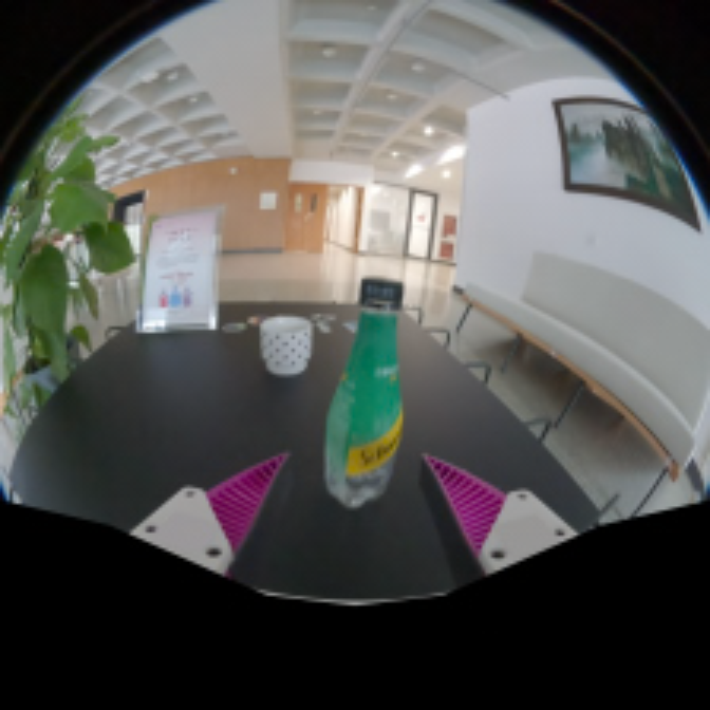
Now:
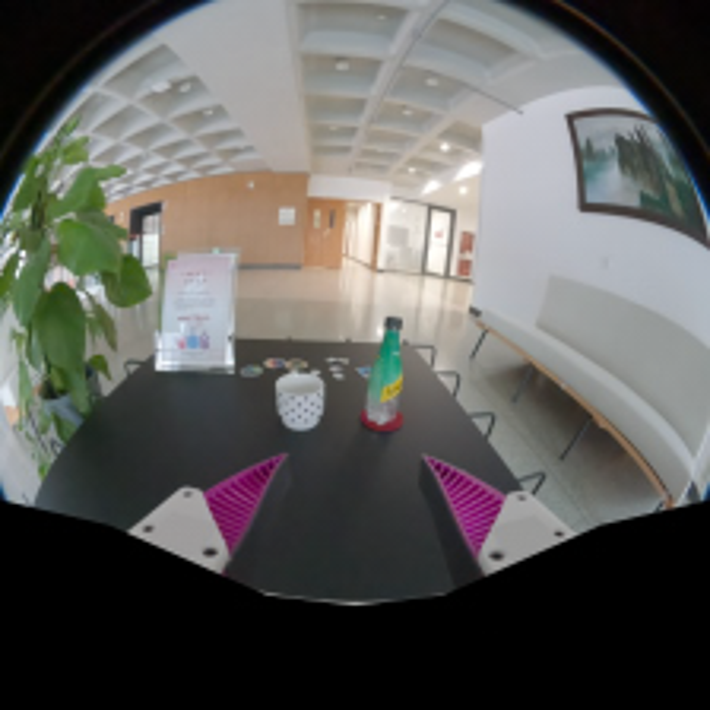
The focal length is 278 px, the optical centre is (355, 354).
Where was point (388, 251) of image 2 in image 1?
[369, 235]
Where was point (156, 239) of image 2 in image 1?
[138, 229]
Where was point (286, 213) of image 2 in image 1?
[268, 198]
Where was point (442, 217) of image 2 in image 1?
[424, 200]
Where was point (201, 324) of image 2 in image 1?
[184, 281]
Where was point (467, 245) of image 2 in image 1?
[449, 228]
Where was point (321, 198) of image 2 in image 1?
[303, 182]
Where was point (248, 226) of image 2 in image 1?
[230, 212]
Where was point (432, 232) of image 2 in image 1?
[414, 216]
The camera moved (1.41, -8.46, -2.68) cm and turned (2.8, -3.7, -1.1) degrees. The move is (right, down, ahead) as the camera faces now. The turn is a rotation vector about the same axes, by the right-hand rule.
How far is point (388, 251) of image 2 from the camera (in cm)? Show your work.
In image 1: (369, 235)
Lens distortion: too large to triangulate
Estimated depth ≈ 654.9 cm
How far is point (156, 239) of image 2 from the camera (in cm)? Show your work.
In image 1: (138, 229)
Lens distortion: too large to triangulate
Estimated depth ≈ 585.8 cm
